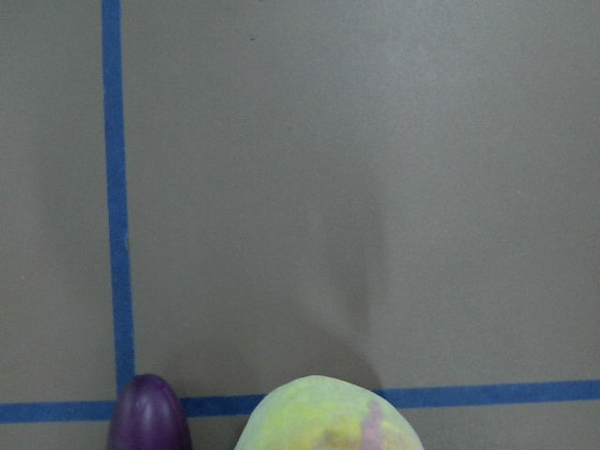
**Question:** In the actual world, the point at (364, 372) is how far from the point at (382, 301)? Roughly is fine.
**Answer:** 4 cm

**Question:** How far is the point at (183, 224) located from the point at (331, 399)? Roughly is fine.
**Answer:** 11 cm

**Question:** Distance, the point at (492, 198) to the point at (23, 334)? Roughly is fine.
**Answer:** 25 cm

**Question:** Check whether the distance from the camera to the point at (492, 198) exceeds 10 cm.
**Answer:** Yep

